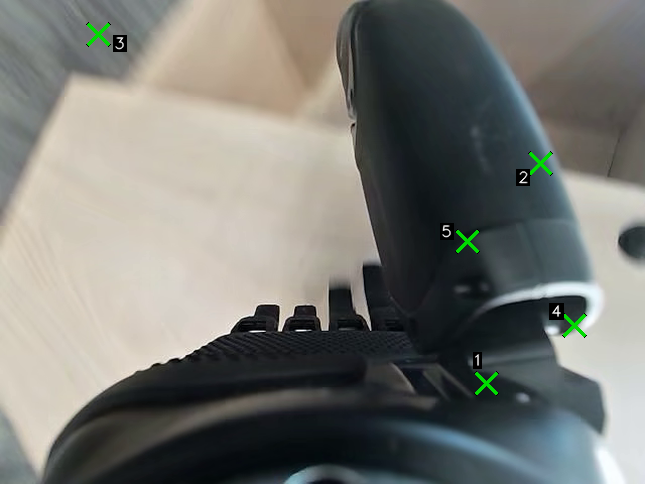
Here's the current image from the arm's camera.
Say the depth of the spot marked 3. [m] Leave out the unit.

0.520

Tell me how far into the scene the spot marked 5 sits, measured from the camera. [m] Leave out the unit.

0.049

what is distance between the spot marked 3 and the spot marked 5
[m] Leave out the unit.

0.715

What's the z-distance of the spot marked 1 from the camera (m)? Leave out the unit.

0.052

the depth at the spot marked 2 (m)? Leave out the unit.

0.052

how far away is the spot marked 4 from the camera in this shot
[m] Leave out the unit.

0.048

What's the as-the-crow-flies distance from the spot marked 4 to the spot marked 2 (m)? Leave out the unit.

0.027

